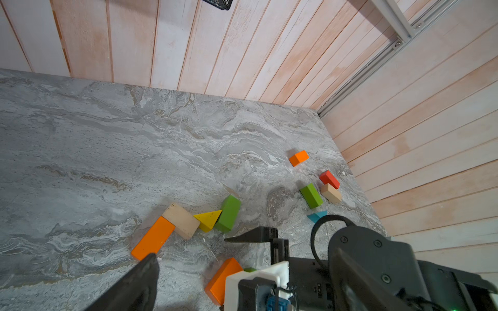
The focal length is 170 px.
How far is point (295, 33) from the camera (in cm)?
45.6
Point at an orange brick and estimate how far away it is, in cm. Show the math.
Pixel: (151, 243)
Edges: (145, 234), (161, 247)
Size in pixels = sqrt((161 - 145)^2 + (247 - 234)^2) = 21 px
Physical size ≈ 2.9 cm
Depth = focal length * physical size / size in pixels = 170 * 2.9 / 21 = 23.5 cm
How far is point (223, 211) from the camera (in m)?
0.329
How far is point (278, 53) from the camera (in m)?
0.485
